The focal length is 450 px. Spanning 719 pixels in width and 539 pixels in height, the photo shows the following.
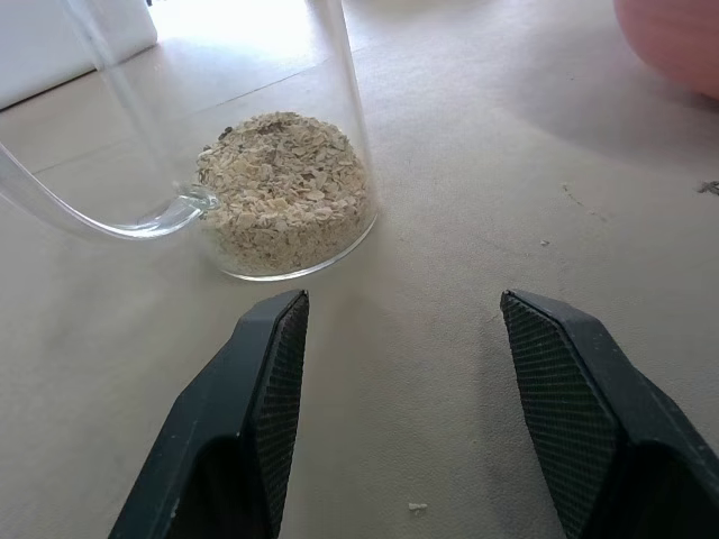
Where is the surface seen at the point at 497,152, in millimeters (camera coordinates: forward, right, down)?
(162, 49, -43)

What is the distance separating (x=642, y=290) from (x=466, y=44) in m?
0.174

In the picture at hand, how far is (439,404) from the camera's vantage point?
100 millimetres

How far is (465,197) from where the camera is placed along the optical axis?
0.148m

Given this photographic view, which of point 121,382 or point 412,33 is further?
point 412,33

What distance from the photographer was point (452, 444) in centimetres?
9.3

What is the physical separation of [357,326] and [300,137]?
2.38 inches

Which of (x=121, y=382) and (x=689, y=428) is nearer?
(x=689, y=428)

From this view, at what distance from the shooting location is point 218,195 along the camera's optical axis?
133 mm

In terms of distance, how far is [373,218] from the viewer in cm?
14.9

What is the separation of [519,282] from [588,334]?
4.7cm

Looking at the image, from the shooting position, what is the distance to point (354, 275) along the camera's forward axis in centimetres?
13.5

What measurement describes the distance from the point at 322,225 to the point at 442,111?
0.294ft

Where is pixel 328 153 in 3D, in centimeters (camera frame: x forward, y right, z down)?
(13.6, -1.0, -3.6)

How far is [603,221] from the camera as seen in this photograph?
0.128 m

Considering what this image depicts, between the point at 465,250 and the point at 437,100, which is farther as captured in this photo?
the point at 437,100

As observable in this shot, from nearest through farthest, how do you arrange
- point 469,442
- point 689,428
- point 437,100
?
1. point 689,428
2. point 469,442
3. point 437,100

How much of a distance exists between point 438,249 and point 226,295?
0.223ft

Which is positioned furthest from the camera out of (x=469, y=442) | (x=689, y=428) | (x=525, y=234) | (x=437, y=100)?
(x=437, y=100)

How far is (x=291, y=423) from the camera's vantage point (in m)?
0.081

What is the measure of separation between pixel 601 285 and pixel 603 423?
0.061m

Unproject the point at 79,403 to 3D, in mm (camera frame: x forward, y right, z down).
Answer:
(118, -76, 36)

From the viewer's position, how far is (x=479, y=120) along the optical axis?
179mm
